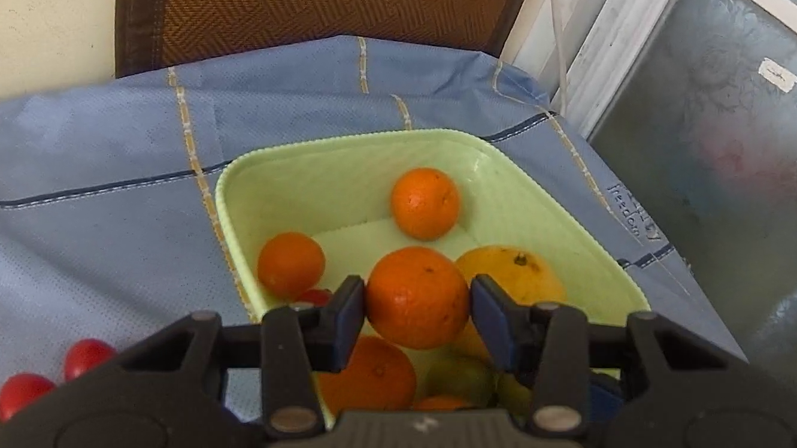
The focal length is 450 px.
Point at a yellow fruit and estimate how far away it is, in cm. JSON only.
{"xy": [521, 274], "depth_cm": 18.5}
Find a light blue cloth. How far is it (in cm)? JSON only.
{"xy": [92, 233], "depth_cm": 18.6}
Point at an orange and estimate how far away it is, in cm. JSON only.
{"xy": [415, 295], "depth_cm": 14.2}
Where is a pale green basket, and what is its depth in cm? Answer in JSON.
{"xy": [329, 190], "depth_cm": 23.5}
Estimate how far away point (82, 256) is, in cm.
17.3
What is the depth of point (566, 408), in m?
0.061
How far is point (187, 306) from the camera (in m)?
0.179
